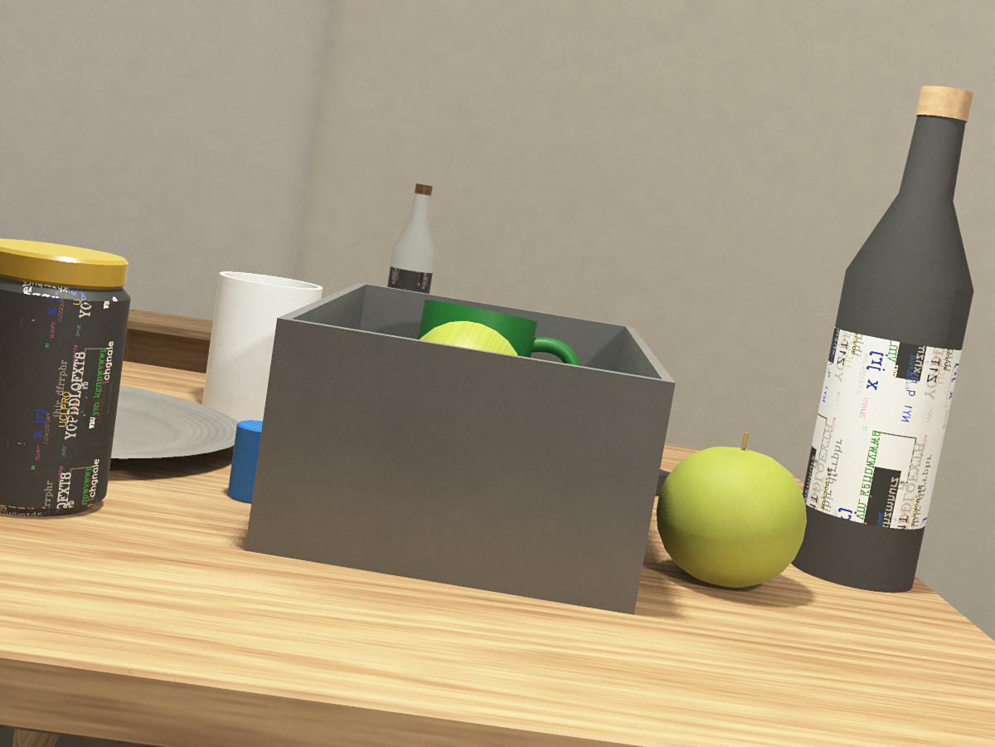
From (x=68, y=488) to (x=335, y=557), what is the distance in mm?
141

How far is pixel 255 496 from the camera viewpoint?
2.193 feet

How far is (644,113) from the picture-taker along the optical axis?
12.409ft

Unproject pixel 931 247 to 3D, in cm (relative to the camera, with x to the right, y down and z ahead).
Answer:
(25.5, -7.4, 77.6)

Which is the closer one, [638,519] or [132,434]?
[638,519]

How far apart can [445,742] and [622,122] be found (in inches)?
136.07

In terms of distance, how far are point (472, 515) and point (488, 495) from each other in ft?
0.043

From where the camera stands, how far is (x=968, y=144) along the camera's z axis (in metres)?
3.206

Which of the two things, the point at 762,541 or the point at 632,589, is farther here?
the point at 762,541

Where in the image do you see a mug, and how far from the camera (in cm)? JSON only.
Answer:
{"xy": [248, 339], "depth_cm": 98.8}

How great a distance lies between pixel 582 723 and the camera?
1.697 ft

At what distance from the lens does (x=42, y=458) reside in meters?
0.663

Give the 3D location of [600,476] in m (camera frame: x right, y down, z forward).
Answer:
(0.052, 0.051, 0.661)

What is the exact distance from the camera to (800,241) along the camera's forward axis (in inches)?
137.06

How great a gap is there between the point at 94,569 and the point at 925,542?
9.717 feet

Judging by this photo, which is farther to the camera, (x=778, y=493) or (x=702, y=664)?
(x=778, y=493)

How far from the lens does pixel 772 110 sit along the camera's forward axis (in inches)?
139.03

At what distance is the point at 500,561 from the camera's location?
0.669 meters
